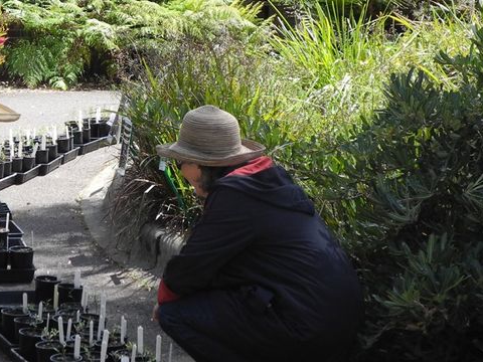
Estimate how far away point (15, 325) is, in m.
5.52
